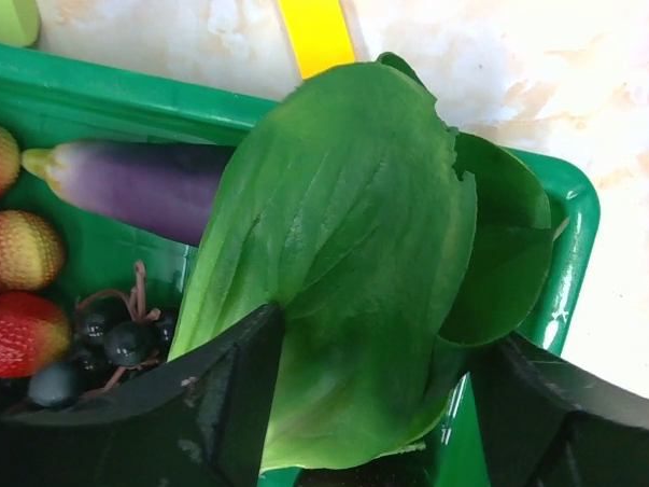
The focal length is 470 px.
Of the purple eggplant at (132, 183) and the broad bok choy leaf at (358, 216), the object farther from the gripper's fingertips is the purple eggplant.
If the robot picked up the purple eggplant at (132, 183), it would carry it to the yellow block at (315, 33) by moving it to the right in the frame.
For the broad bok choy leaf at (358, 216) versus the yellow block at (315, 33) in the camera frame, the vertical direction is down.
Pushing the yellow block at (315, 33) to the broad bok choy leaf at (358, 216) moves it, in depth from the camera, closer
